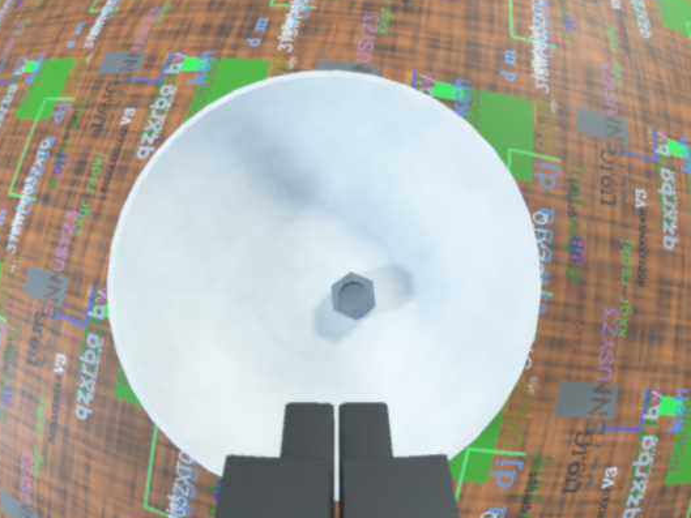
[INFO] the bowl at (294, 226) left or right of hand: Left.
[INFO] point (214, 212) left or right of hand: Left.
[INFO] point (623, 294) left or right of hand: Right.
[INFO] point (533, 420) left or right of hand: Right.
[INFO] measured fingertip distance to the nut: 9.3cm.
[INFO] the bowl distance along gripper axis: 11.9cm.
[INFO] forward reach from the gripper tips to point (214, 212): 11.8cm.
[INFO] remaining fingertip advance to point (533, 420): 4.7cm.
